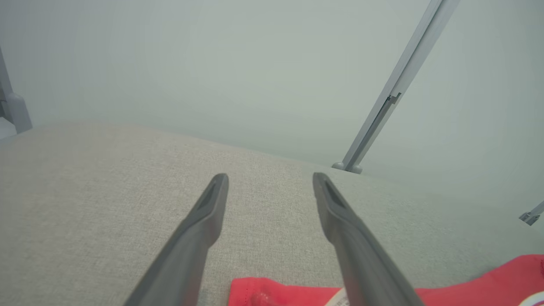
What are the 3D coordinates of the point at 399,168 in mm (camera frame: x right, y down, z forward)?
(464, 57, 764)

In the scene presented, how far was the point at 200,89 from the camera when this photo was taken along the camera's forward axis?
56.9 centimetres

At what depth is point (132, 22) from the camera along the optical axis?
1.584ft

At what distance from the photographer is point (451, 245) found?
0.947ft

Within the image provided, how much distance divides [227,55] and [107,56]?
0.29m

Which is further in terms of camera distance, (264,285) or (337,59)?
(337,59)

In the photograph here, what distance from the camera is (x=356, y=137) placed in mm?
684

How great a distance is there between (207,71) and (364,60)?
408mm

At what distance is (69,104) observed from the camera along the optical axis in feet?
1.83

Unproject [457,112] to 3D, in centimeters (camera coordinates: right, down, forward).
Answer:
(58.8, -12.9, 66.0)

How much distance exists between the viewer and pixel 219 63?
54.2 cm

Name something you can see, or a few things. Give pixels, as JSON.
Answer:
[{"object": "red cloth", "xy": [475, 287]}]

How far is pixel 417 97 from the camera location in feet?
2.08

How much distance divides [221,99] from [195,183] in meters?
0.38

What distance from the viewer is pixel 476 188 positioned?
0.83m

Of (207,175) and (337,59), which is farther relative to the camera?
(337,59)

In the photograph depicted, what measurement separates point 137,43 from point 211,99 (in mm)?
205

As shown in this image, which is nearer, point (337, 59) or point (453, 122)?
point (337, 59)
